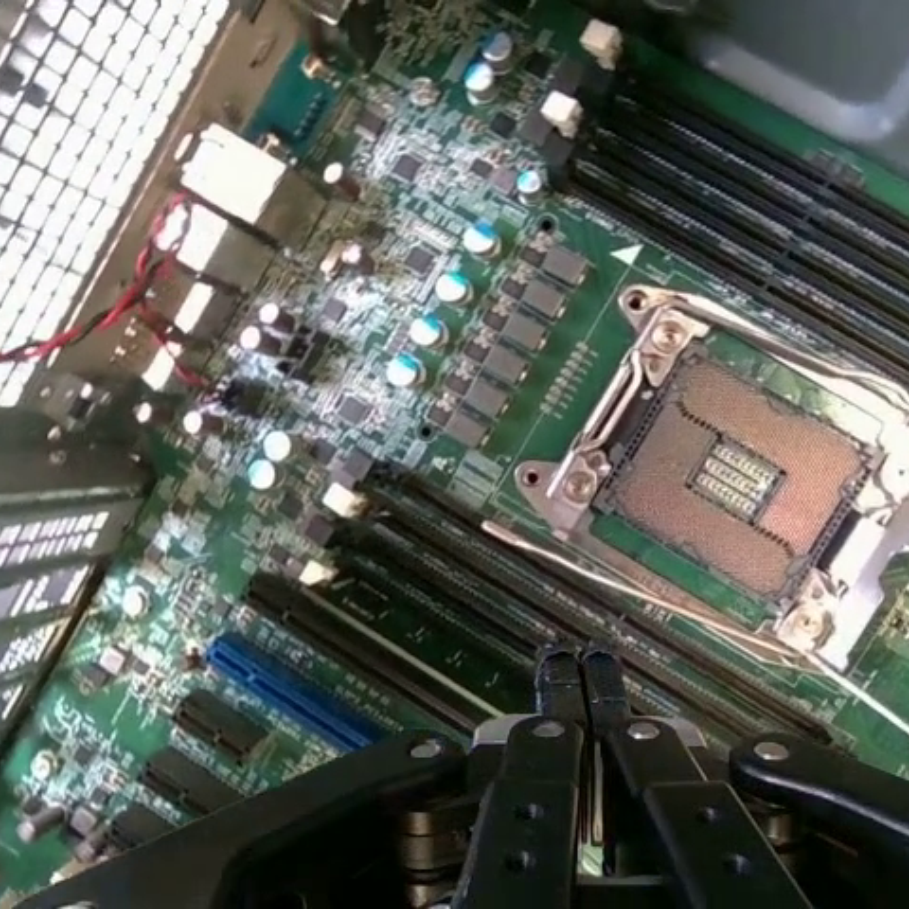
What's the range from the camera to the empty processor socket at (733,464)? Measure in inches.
7.9 inches from the camera.
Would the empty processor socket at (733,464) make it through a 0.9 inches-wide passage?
no
